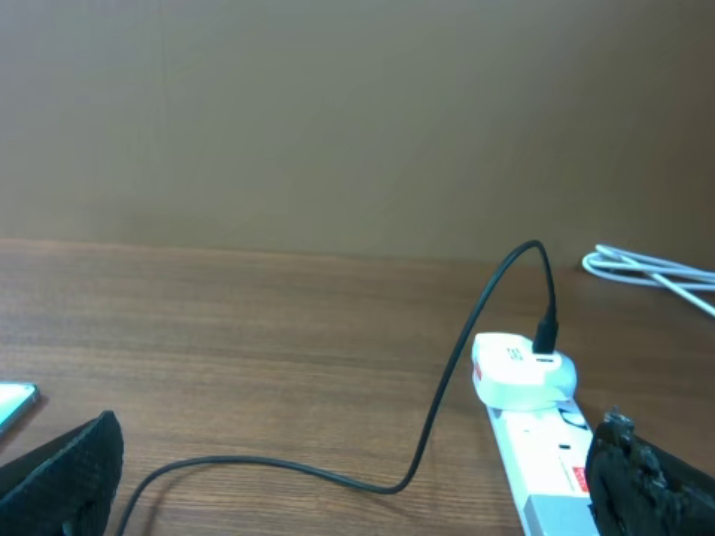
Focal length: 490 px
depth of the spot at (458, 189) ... 61.2cm.
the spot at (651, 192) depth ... 61.4cm.
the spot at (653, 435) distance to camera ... 36.9cm.
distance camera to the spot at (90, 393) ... 37.4cm.
